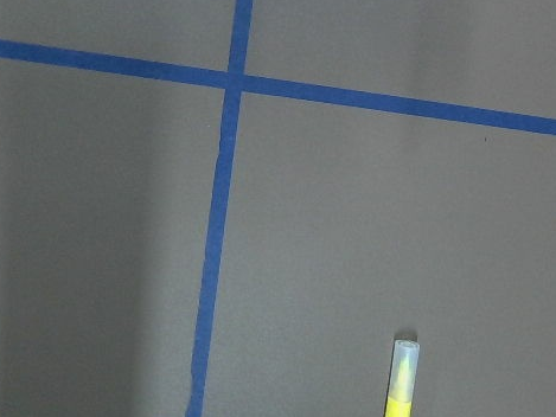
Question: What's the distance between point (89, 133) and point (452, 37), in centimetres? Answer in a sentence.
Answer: Going straight from point (89, 133) to point (452, 37) covers 22.9 centimetres.

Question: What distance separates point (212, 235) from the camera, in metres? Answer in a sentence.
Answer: The camera is separated from point (212, 235) by 0.341 metres.

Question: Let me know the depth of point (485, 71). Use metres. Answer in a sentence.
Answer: Relative to the camera, point (485, 71) sits at a depth of 0.334 metres.

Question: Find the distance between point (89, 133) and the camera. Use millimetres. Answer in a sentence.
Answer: Looking through the camera, point (89, 133) is about 330 millimetres away.

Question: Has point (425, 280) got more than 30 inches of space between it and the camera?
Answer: no

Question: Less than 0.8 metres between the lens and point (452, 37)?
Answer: yes

